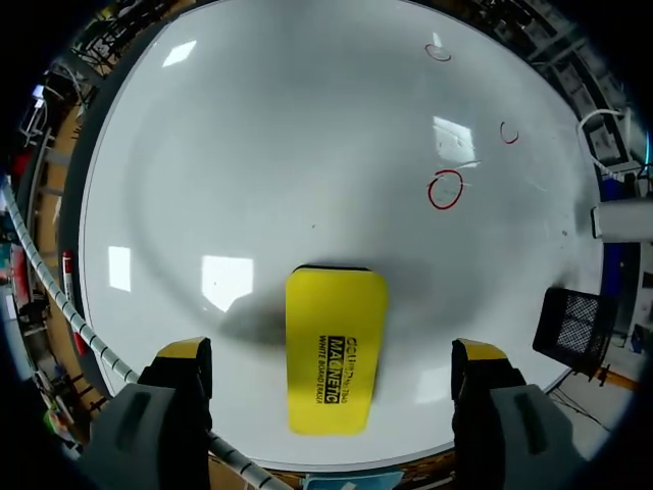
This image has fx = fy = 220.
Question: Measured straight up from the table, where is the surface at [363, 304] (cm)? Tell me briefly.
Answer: It's 2.5 centimeters up.

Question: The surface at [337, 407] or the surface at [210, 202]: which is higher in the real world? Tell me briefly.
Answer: The surface at [337, 407] is higher.

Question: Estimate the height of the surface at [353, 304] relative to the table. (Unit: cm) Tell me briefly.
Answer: It's 2.5 centimeters up.

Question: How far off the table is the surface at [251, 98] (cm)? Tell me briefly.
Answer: Its height is 0.0 centimeters.

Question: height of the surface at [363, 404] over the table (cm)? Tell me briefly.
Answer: It's 2.6 centimeters up.

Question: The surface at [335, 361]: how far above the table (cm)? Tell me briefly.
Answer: It's 2.6 centimeters up.

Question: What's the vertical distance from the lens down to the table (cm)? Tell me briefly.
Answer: It's 12.5 centimeters up.

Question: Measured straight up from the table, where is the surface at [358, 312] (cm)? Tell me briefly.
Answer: It's 2.5 centimeters up.

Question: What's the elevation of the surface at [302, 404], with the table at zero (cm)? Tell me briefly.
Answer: It's 2.6 centimeters up.

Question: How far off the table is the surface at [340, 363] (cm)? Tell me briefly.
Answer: Its height is 2.6 centimeters.

